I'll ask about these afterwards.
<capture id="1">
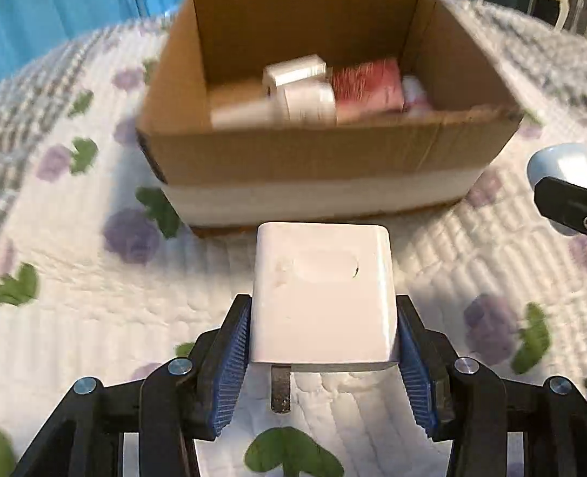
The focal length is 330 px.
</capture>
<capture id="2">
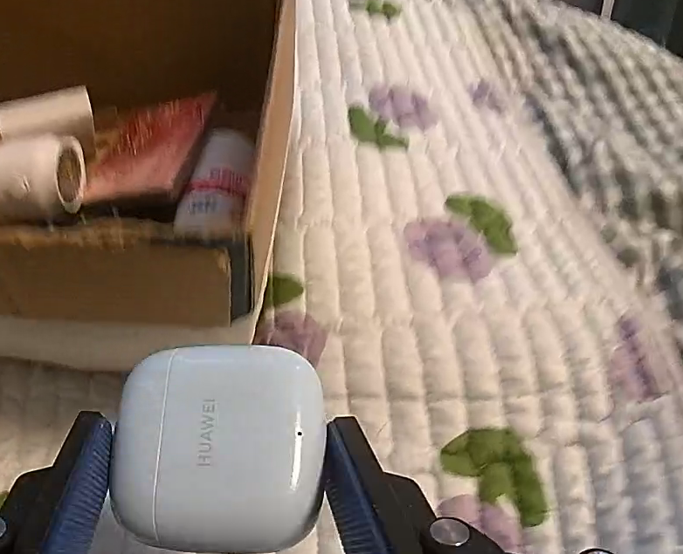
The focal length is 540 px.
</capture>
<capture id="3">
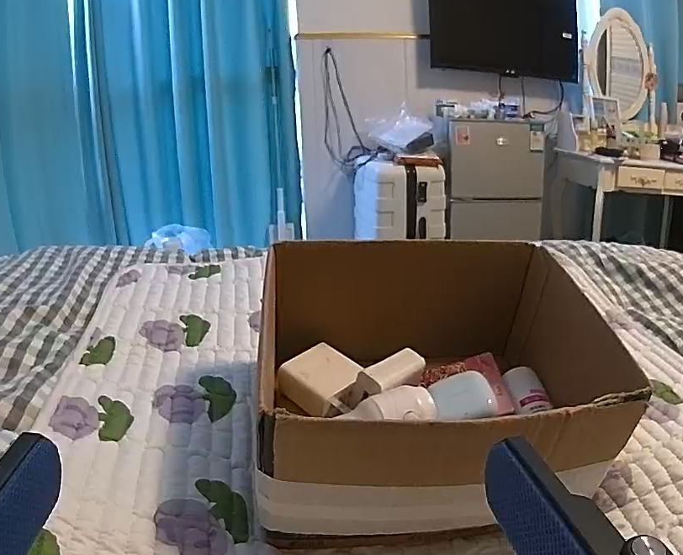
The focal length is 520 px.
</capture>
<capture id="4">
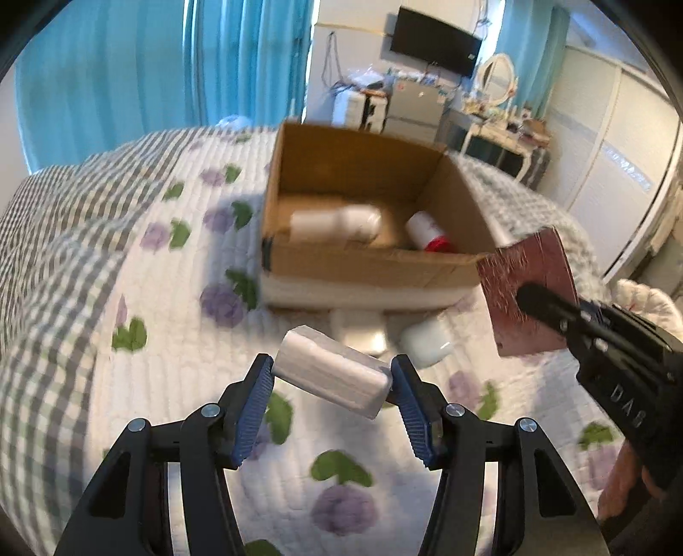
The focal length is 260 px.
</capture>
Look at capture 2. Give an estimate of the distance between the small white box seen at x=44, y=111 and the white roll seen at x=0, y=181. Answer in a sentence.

Measured in 3D, the distance from the small white box seen at x=44, y=111 to the white roll seen at x=0, y=181 is 5.0 centimetres.

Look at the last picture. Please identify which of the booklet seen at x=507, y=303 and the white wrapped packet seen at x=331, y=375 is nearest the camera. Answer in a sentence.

In the comparison between the booklet seen at x=507, y=303 and the white wrapped packet seen at x=331, y=375, the closer to the camera is the white wrapped packet.

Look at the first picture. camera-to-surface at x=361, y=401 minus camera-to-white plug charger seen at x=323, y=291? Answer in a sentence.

The depth gap between the white plug charger seen at x=323, y=291 and the farther surface at x=361, y=401 is 7.8 centimetres.

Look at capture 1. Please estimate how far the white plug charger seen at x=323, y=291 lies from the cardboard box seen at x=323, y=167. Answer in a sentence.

The white plug charger seen at x=323, y=291 and the cardboard box seen at x=323, y=167 are 9.6 centimetres apart.

